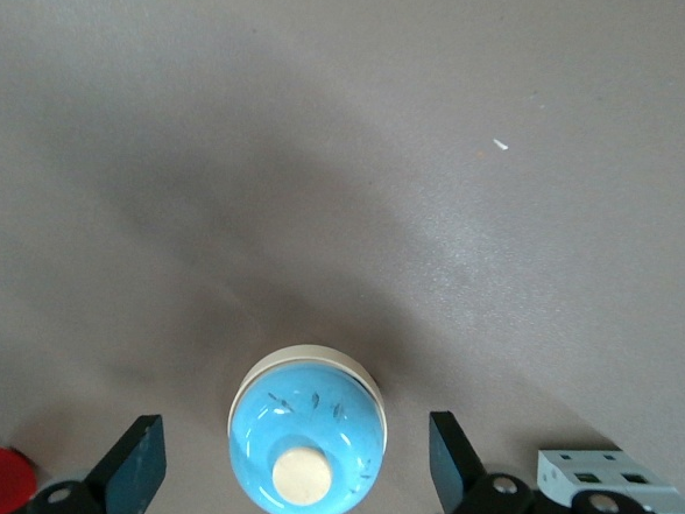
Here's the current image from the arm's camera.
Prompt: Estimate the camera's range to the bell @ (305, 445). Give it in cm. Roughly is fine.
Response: 15

